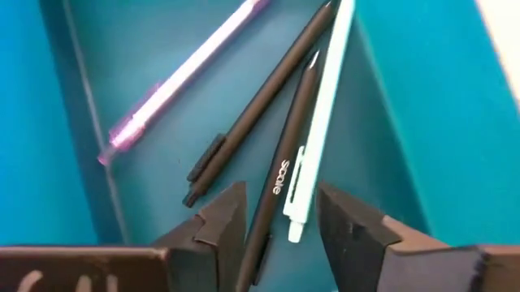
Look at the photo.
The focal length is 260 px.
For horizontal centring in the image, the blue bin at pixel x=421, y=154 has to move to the left.
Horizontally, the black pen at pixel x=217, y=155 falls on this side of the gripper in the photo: left
